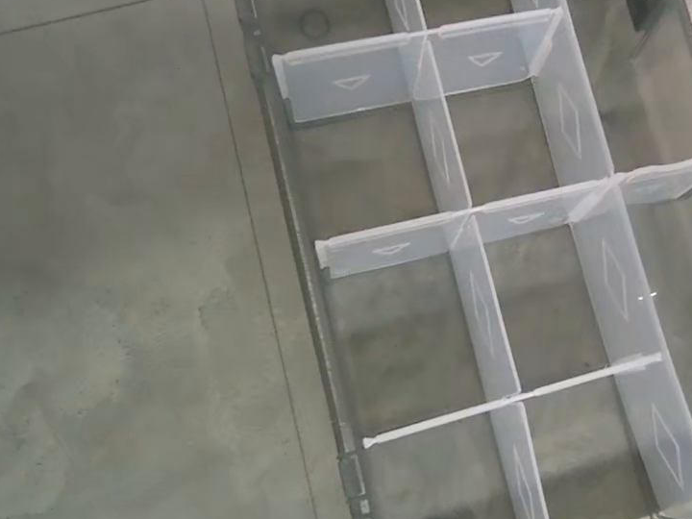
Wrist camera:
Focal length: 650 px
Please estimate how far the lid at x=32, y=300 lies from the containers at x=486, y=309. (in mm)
Just about 194 millimeters.
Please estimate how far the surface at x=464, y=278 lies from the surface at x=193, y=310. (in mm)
Just about 121 millimeters.
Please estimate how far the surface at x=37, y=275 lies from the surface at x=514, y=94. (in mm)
Just about 234 millimeters.
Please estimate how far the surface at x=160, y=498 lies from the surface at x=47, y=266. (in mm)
Just about 106 millimeters.
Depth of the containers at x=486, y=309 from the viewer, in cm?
Close to 26.7 centimeters.
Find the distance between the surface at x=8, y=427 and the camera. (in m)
Looks like 0.296 meters.
